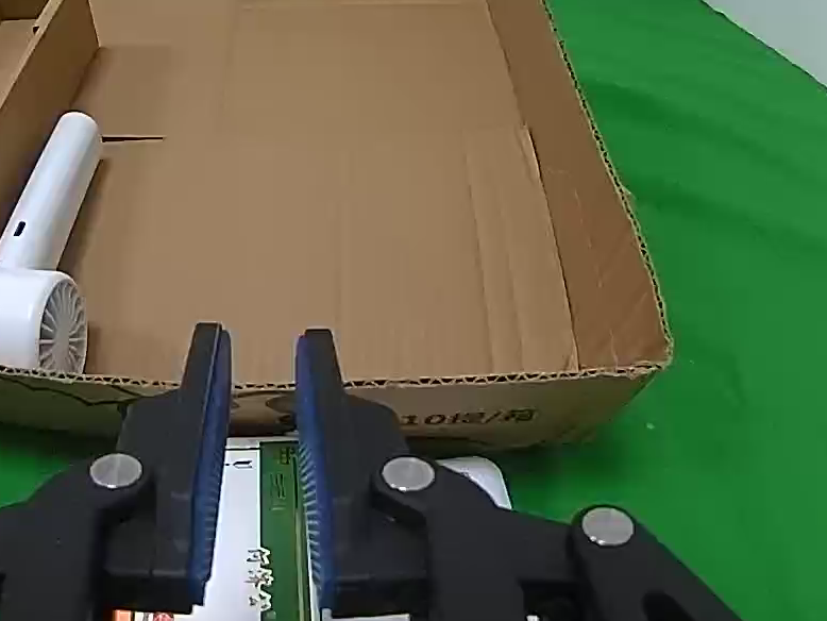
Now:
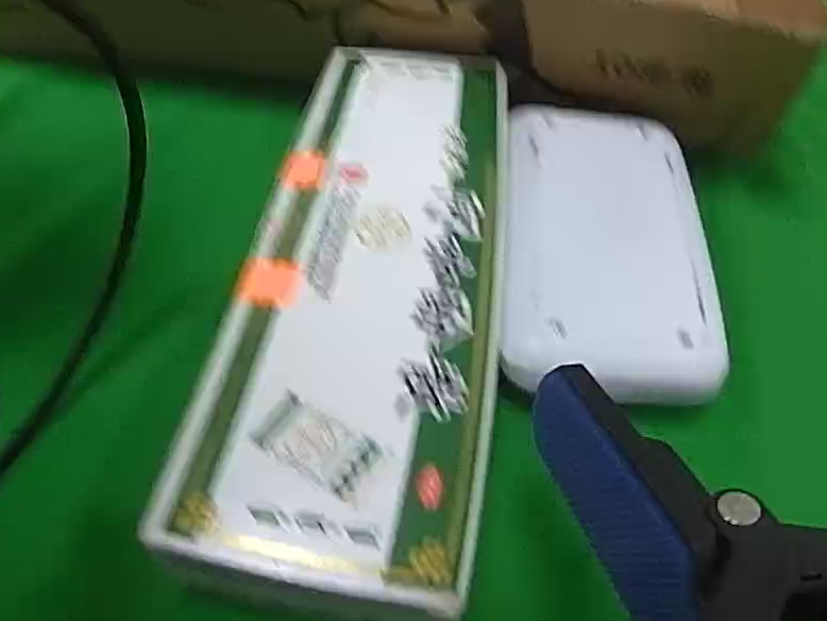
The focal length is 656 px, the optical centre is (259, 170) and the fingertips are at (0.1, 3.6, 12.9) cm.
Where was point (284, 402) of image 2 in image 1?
out of view
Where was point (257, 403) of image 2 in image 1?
out of view
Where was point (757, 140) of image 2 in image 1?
[591, 430]
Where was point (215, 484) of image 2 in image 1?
out of view
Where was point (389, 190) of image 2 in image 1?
out of view
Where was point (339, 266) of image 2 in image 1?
out of view
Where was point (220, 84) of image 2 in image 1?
[18, 439]
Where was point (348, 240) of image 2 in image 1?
out of view
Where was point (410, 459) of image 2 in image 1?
out of view
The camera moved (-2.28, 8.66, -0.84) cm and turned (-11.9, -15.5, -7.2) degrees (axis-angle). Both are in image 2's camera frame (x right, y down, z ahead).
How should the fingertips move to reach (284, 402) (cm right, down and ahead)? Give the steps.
In image 1: out of view, so can't triangulate
Depth by eye ≈ 12.9 cm
Right of the camera ≈ 0.5 cm
Down from the camera ≈ 4.8 cm
Offset = (right, down, depth) − fingertips = (0.5, 4.8, 12.9) − (0.1, 3.6, 12.9) = (0.4, 1.2, 0.0) cm
Between the fingers? maybe
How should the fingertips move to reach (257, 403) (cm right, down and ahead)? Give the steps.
In image 1: out of view, so can't triangulate
Depth by eye ≈ 13.0 cm
Right of the camera ≈ 0.0 cm
Down from the camera ≈ 4.8 cm
Offset = (right, down, depth) − fingertips = (0.0, 4.8, 13.0) − (0.1, 3.6, 12.9) = (-0.1, 1.2, 0.1) cm
Between the fingers? maybe
